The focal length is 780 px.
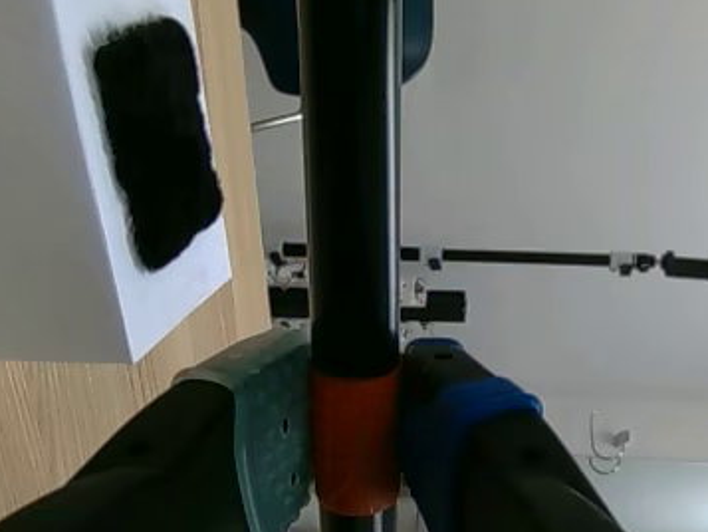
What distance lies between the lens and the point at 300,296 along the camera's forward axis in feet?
6.71

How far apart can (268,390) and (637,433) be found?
96.13 inches

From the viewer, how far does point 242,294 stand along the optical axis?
2.118ft

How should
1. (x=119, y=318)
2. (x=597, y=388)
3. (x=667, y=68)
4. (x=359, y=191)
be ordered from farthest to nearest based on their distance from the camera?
(x=597, y=388)
(x=667, y=68)
(x=119, y=318)
(x=359, y=191)

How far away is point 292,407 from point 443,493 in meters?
0.03

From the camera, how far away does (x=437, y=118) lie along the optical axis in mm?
1672

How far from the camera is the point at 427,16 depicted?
100.7cm

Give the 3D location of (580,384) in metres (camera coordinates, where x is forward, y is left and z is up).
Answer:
(2.318, -0.695, -0.361)

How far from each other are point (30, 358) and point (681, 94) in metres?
1.48

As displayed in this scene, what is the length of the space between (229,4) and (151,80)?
0.32 meters

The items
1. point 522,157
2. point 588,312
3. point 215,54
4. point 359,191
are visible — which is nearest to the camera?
point 359,191

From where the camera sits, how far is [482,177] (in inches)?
69.98

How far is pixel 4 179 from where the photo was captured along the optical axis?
1.017ft

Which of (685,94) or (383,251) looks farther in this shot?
(685,94)

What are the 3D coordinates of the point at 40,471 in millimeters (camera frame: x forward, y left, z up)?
(399, 158, -104)

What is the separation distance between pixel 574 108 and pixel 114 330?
143.2 cm

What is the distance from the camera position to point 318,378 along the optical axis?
0.11m

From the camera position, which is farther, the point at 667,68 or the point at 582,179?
the point at 582,179

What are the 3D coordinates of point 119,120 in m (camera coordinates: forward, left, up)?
(0.313, 0.089, 0.055)

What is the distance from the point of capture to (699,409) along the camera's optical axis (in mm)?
2330

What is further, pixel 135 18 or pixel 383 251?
pixel 135 18

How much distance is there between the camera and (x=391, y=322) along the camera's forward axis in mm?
109

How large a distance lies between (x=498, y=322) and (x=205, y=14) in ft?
5.53
